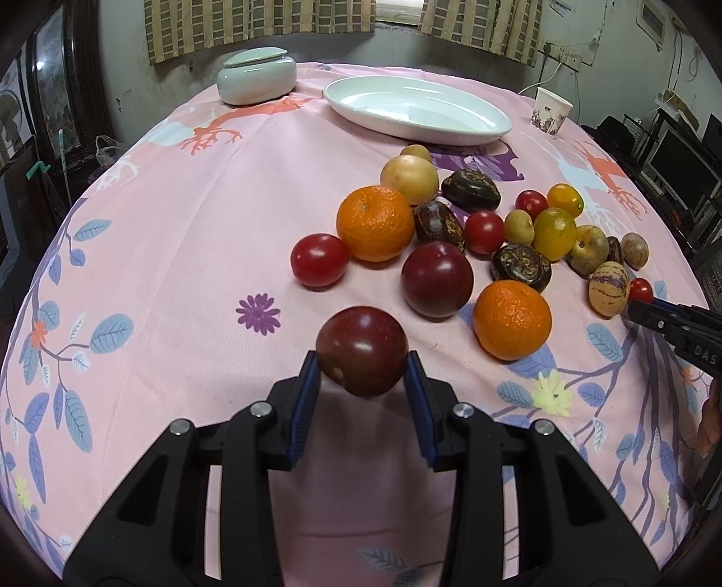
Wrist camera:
Operator: At a 7 cm opening, is the dark red plum too wide for the gripper fingers? Format: JSON
Robot: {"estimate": false}
Operator: Relative to the photo, should the lidded pot at pixel (x=256, y=76) be pushed down or up so it arrives at the dark red plum? Format: JSON
Robot: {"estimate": "down"}
Operator: Taking the red tomato at pixel (x=319, y=259) as the fixed target, in which direction, right or left, must the orange at pixel (x=512, y=319) travel within the frame? Format: JSON
Robot: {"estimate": "left"}
Operator: In this image, would the lidded pot at pixel (x=256, y=76) be right or left of the orange at pixel (x=512, y=319)? Format: JSON
Robot: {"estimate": "left"}
